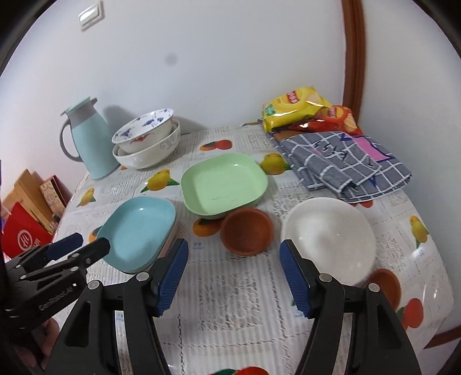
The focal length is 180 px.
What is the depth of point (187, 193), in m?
0.314
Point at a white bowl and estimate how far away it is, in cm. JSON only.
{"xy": [330, 233], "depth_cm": 22.1}
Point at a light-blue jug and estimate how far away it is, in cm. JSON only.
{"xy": [92, 136], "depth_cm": 34.5}
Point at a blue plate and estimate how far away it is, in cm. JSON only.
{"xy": [137, 231], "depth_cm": 26.9}
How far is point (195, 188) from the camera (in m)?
0.336
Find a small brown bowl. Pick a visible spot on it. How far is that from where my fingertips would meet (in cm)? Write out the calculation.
Where the fingertips would meet: pixel (235, 245), depth ≈ 12.9 cm
Small brown bowl: pixel (247, 229), depth ≈ 24.8 cm
Forward = object depth - fingertip depth = 24.8 - 12.9 = 11.9 cm
Right of the fingertips ≈ 1.7 cm
Down from the fingertips ≈ 1.0 cm
Total distance = √(forward² + right² + down²) = √(11.9² + 1.7² + 1.0²) = 12.1 cm
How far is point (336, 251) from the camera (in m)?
0.210
